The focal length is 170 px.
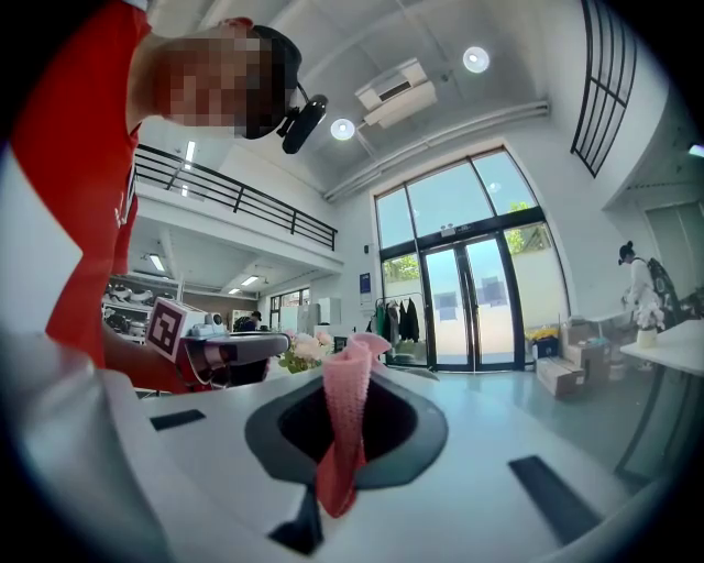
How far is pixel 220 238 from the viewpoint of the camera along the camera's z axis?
6.900ft

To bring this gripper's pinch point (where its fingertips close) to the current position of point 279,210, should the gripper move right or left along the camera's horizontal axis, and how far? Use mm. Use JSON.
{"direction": "left", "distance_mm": 1604}

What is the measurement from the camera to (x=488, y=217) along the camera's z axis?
2525 mm

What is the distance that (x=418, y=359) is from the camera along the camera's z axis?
9.684 ft

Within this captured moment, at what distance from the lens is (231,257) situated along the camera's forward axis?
10.674ft

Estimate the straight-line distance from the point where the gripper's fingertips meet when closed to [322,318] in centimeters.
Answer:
402.9

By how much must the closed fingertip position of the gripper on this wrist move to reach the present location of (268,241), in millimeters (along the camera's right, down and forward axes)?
(-1603, -793, 2675)

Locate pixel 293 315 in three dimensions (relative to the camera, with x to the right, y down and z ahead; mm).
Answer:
(-2187, 1168, 5432)

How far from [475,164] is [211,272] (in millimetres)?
7303

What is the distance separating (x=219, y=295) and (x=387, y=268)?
20.872 ft

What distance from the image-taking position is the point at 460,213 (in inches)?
113.19

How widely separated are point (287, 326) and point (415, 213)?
5293mm

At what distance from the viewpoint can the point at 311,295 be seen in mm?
4821

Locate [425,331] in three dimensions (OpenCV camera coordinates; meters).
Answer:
(1.323, 0.964, 2.953)

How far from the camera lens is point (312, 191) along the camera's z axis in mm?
4200

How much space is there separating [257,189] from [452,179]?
423.4 cm

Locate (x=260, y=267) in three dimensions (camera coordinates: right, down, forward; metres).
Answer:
(-2.525, -0.360, 3.956)

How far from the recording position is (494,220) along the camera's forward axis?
7.900 ft

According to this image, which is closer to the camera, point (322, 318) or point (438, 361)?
point (438, 361)

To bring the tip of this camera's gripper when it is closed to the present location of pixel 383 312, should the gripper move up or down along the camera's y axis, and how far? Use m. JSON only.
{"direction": "down", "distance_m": 0.574}

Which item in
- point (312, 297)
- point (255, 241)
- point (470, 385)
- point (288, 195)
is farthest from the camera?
point (312, 297)

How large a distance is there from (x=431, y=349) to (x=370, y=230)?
2.934 metres

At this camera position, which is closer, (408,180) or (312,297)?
(408,180)

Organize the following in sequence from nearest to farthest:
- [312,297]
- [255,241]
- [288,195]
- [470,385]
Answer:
[470,385] < [255,241] < [288,195] < [312,297]

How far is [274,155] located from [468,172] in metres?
4.514

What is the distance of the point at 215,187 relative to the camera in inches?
87.46
